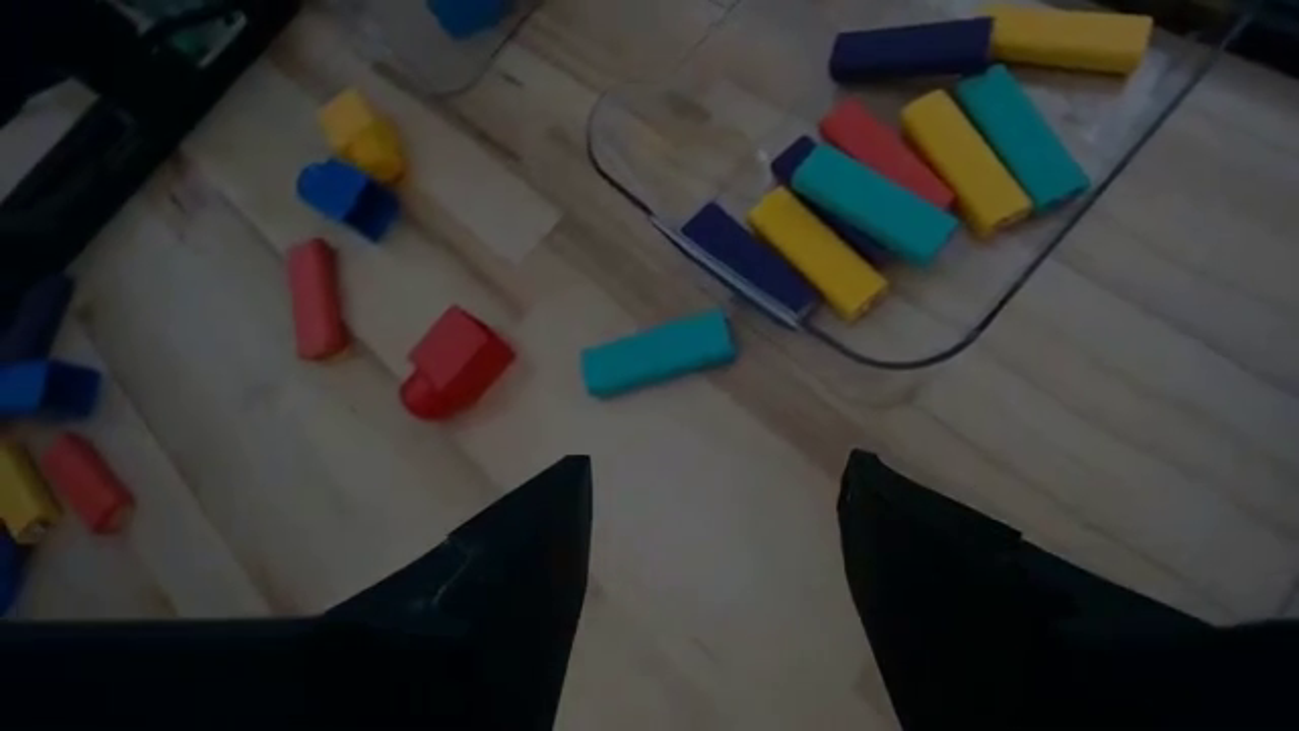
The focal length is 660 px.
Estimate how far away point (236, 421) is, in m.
0.402
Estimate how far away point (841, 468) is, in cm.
30.1
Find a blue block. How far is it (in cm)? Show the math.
Pixel: (687, 346)
Endpoints: (582, 376), (729, 334)
Size in the image = √((729 − 582)² + (376 − 334)²) = 153 px
Real size ≈ 7.6 cm
Depth = focal length × real size ÷ size in the image = 660 × 7.6 ÷ 153 = 32.8 cm
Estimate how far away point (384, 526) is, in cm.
35.4
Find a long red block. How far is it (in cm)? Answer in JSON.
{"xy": [88, 486], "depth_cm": 40.1}
